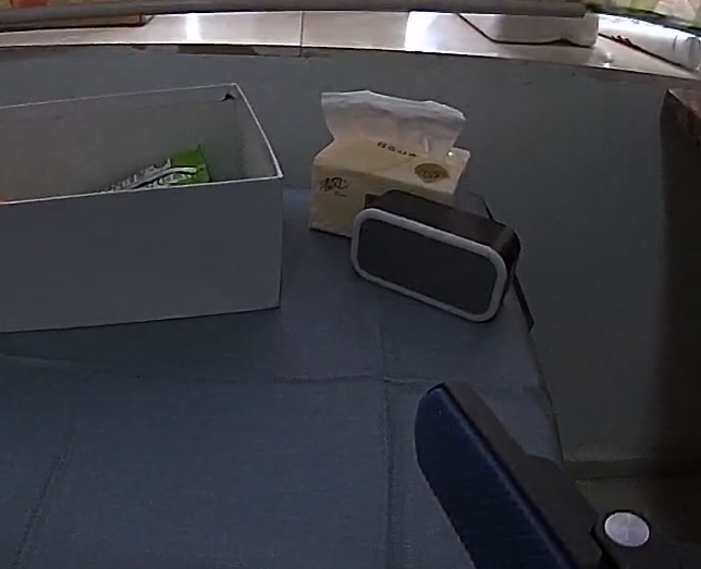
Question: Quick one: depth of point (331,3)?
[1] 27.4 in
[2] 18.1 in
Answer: 1

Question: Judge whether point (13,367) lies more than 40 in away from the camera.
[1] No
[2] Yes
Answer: 1

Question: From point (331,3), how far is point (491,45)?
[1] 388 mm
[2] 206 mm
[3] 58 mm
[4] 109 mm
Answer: 2

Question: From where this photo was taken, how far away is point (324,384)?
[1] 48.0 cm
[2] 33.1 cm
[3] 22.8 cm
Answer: 1

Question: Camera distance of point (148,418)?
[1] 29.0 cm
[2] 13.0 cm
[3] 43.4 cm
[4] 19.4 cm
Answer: 3

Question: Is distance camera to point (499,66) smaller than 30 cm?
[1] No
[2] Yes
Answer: 1

